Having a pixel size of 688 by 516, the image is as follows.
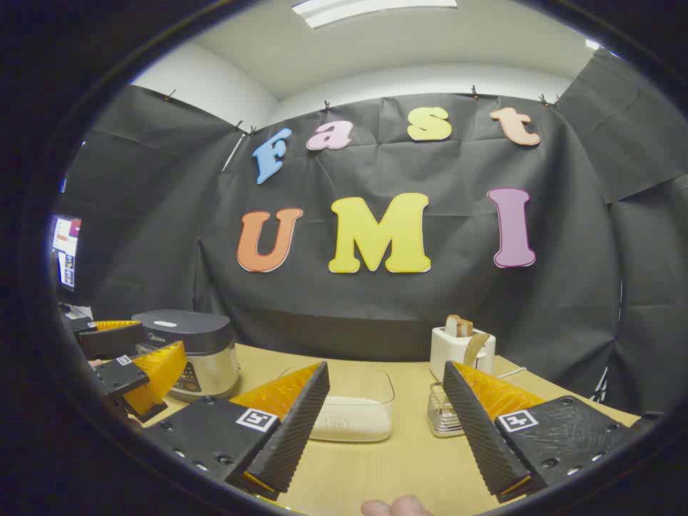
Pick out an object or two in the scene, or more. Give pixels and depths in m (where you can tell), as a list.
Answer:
- chopstick holder [444, 412]: 0.268 m
- rice cooker [191, 351]

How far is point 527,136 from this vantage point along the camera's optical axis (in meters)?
0.656

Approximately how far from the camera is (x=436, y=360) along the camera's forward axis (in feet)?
1.770

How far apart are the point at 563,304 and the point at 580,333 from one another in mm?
143

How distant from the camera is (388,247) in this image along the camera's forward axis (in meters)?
0.762

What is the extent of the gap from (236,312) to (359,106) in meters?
1.298

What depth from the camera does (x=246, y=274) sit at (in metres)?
0.923

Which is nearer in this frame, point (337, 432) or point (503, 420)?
point (503, 420)

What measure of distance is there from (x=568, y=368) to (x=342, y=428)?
75.9 centimetres

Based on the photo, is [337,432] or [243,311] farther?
[243,311]

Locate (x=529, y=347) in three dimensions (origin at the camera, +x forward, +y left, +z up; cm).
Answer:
(53.2, -58.6, -31.9)

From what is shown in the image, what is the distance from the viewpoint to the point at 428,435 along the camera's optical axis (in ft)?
0.874

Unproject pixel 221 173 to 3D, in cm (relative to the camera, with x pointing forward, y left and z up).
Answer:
(116.0, 72.9, 56.0)

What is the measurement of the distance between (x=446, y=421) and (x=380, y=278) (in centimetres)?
53.7

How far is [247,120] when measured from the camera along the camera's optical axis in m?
1.345

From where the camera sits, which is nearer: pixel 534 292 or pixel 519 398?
pixel 519 398

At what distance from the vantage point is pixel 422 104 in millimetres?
916

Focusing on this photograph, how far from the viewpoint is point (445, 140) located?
819mm
